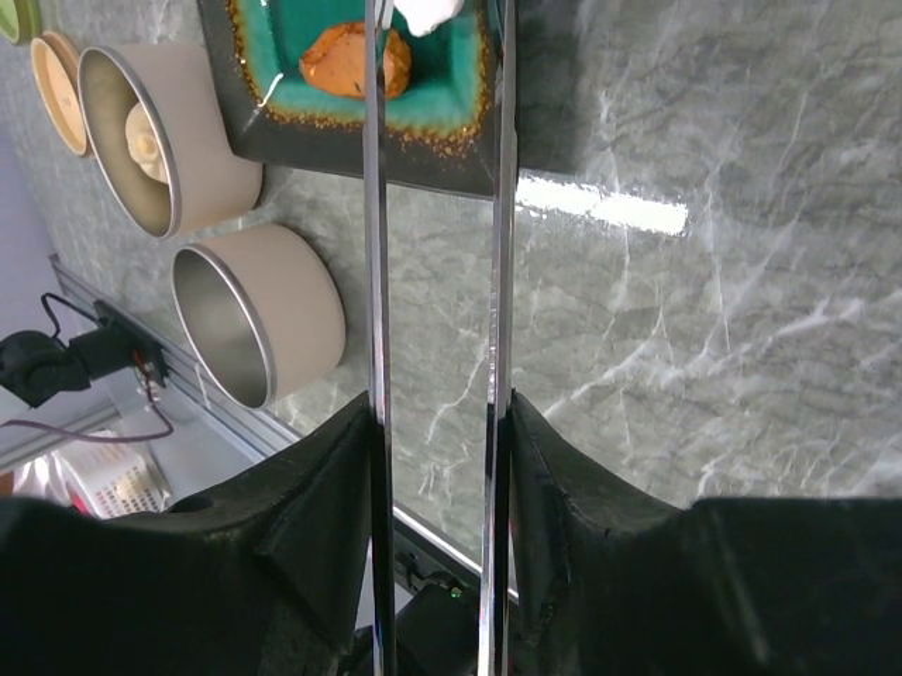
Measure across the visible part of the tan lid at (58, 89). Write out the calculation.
True size: about 10.6 cm
Edges: (51, 31), (65, 141)
Size in the image = sqrt((65 - 51)^2 + (141 - 31)^2) = 111 px
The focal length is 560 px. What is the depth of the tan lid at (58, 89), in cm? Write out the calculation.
Depth = focal length * true size / size in the image = 560 * 10.6 / 111 = 53.5 cm
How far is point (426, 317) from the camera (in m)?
0.31
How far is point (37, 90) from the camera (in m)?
0.62
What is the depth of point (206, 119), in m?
0.32
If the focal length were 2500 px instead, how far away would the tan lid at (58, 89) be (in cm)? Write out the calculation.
Depth = focal length * true size / size in the image = 2500 * 10.6 / 111 = 238.7 cm
